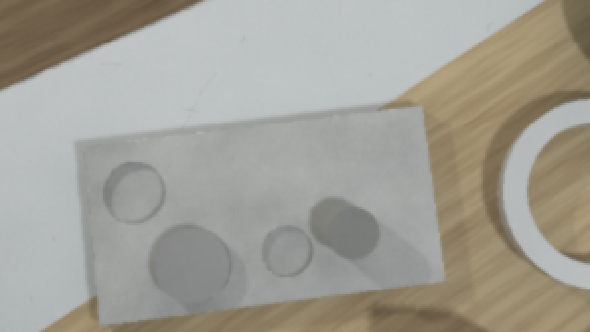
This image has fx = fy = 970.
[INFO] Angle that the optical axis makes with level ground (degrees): 84°
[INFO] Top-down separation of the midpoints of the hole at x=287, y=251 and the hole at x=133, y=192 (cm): 8.9 centimeters
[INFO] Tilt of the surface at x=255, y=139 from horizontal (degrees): 0°
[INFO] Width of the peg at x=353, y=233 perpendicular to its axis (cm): 2.6 centimeters
